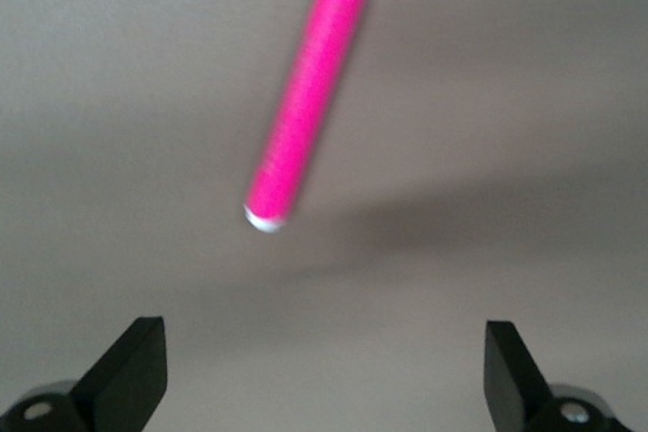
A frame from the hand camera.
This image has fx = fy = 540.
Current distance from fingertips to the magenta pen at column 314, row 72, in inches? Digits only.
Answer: 3.6
